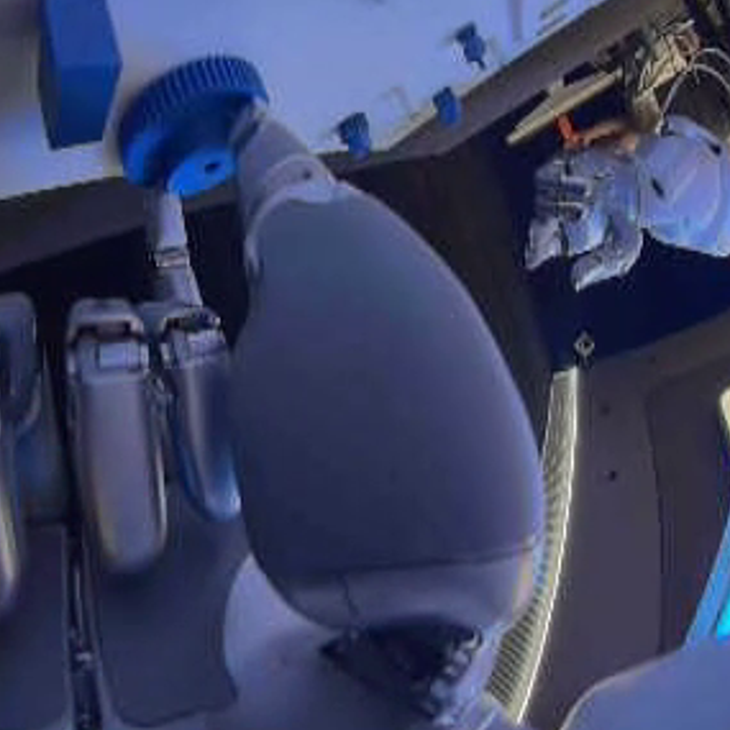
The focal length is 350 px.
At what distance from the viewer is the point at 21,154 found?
0.064 m

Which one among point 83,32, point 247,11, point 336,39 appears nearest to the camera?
point 83,32

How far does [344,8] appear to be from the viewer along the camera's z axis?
9.8cm

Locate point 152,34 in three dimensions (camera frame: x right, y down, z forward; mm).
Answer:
(-53, -70, 60)

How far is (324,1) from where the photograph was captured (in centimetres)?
8.8

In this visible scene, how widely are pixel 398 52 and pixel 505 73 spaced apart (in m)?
0.242

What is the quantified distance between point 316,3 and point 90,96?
8.4 centimetres

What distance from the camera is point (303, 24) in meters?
0.095

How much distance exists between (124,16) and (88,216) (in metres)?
0.140

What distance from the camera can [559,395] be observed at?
257.9 cm

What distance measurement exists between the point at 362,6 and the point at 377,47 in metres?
0.040

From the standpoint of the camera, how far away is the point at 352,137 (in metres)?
0.210

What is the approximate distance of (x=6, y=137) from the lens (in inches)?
2.09

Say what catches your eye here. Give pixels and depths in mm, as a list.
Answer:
- blue block (78,55): 31 mm
- disc (193,121): 95 mm

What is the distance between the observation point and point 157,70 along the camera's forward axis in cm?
7.4

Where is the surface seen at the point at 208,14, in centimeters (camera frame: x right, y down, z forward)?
(-3.9, -7.8, 6.7)

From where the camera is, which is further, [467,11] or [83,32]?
[467,11]
